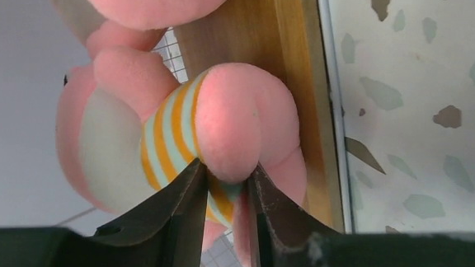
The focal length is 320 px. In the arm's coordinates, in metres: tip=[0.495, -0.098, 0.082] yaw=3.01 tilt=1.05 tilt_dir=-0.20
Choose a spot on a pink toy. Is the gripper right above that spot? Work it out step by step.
Pink toy: pixel (246, 121)
Going straight down, the gripper lands at: (314, 125)
Error right in the picture ≈ 0.008 m (as if seen from straight overhead; perspective puts the point's pixel left of the landing spot)
Error up in the picture ≈ 0.033 m
Picture right, in the arm's axes = (cos(yaw), sin(yaw)) = (cos(3.01), sin(3.01)) = (-0.991, 0.131)
Picture up, in the arm's axes = (-sin(yaw), cos(yaw)) = (-0.131, -0.991)
Move = error right × picture right + error up × picture up = 0.008 × (-0.991, 0.131) + 0.033 × (-0.131, -0.991) = (-0.012, -0.032) m
Target = tip + move = (0.495, -0.098) + (-0.012, -0.032) = (0.483, -0.130) m
Length of the move = √((-0.012)² + (-0.032)²) = 0.034 m
Lined up (within 0.02 m)? 0.034 ≥ 0.02, so no
